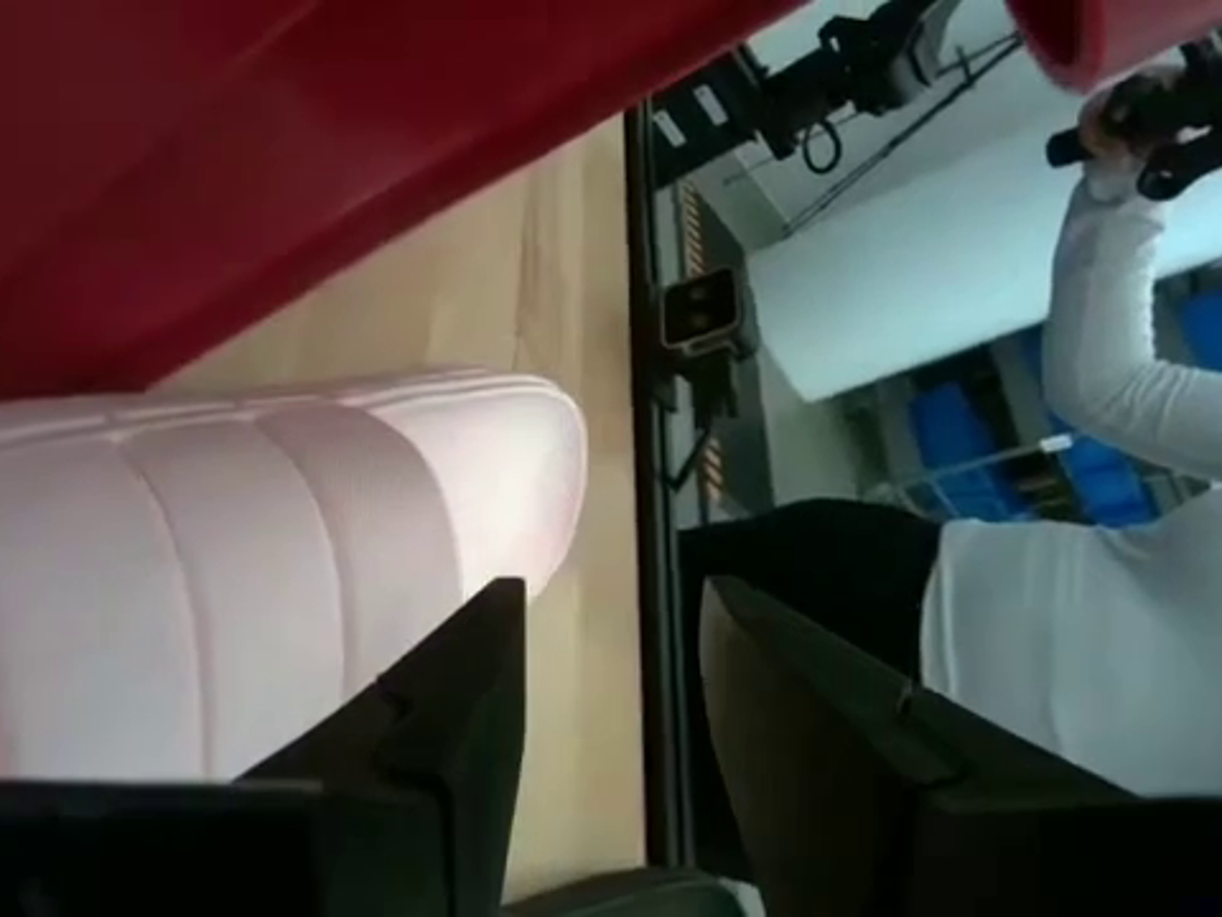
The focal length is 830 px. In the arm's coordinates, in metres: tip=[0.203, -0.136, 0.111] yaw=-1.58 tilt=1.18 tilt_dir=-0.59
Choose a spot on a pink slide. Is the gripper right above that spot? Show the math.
Pink slide: pixel (80, 587)
Going straight down, the gripper lands at: (116, 732)
Gap right in the image ≈ -0.047 m
Gap up in the image ≈ -0.002 m
Image right, in the arm's axes = (cos(yaw), sin(yaw)) = (cos(-1.58), sin(-1.58)) = (-0.009, -1.000)
Image up, in the arm's axes = (-sin(yaw), cos(yaw)) = (1.000, -0.009)
Move = gap right * image right + gap up * image up = -0.047 * (-0.009, -1.000) + (-0.002) * (1.000, -0.009) = (-0.002, 0.047) m
Goal = tip + move = (0.203, -0.136) + (-0.002, 0.047) = (0.201, -0.089) m
Length of the move = sqrt((-0.002)^2 + 0.047^2) = 0.047 m
Lined up (within 0.02 m)? 0.047 >= 0.02, so no
